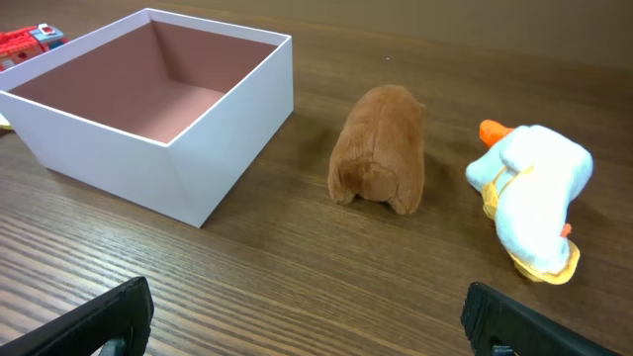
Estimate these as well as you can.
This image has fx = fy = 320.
- What forward distance along the approach axis separates the fingertips from the white plush? Answer in cm. Round it. Number only.
= 12
- Which way is the white plush, left or right of the gripper jaws?
= right
